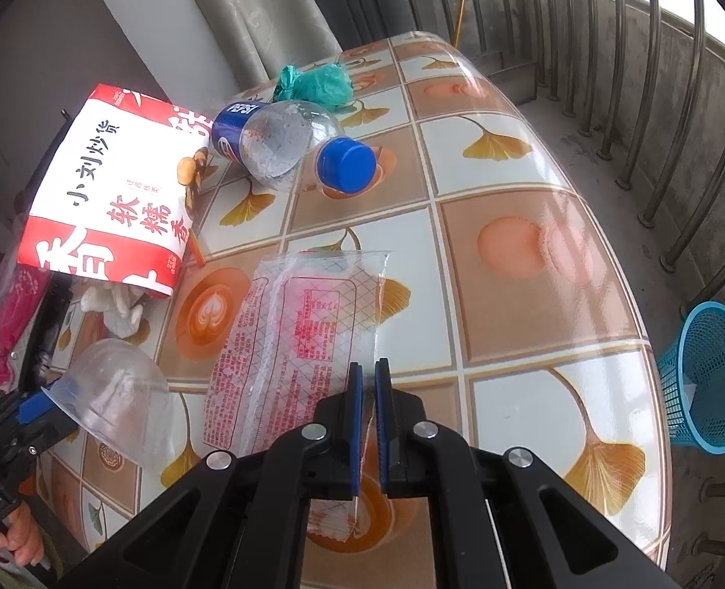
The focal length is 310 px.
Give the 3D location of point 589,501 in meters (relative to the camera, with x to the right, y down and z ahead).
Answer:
(0.088, 0.080, 0.074)

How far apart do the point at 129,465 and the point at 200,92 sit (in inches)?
43.22

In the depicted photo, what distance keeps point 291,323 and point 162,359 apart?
0.11 meters

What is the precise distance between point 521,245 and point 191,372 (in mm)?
205

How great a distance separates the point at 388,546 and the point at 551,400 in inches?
3.47

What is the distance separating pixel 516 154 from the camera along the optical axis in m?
0.18

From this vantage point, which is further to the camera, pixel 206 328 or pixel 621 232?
pixel 621 232

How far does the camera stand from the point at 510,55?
3.401 feet

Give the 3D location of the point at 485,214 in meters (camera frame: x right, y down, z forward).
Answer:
(0.068, -0.044, 0.157)

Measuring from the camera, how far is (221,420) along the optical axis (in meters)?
0.14

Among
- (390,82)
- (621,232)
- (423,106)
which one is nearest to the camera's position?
(423,106)

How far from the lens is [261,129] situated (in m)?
0.19

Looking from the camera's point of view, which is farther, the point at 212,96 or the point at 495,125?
the point at 212,96

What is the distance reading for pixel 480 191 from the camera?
0.17 metres

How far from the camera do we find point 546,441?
0.09m

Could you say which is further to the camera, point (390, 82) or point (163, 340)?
point (390, 82)

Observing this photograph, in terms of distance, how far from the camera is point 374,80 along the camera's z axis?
0.31 meters

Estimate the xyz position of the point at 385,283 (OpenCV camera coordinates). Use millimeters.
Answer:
(11, -6, 156)

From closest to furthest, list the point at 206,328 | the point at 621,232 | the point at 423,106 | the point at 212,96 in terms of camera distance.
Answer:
the point at 206,328 < the point at 423,106 < the point at 621,232 < the point at 212,96

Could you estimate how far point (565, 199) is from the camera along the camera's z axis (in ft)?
0.49

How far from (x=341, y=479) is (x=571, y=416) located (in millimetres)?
93

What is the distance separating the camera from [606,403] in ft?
0.30

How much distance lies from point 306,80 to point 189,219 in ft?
0.59
